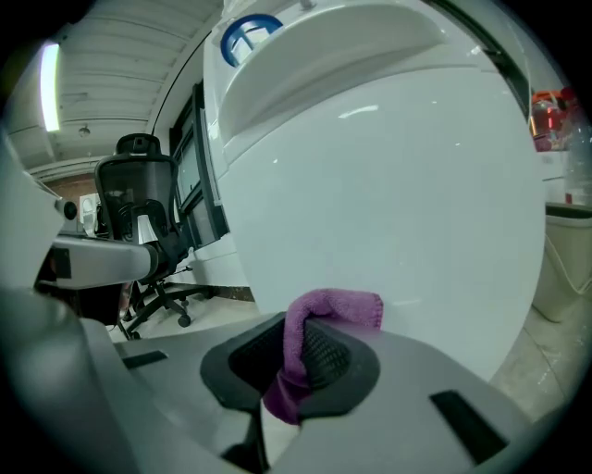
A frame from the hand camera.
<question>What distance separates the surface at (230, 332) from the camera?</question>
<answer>Approximately 6.7 centimetres.</answer>
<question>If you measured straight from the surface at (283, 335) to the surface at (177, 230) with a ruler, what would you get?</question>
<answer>Approximately 99.9 centimetres.</answer>
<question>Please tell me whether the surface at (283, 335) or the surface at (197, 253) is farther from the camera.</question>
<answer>The surface at (197, 253).</answer>
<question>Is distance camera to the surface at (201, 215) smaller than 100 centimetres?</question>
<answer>No.</answer>
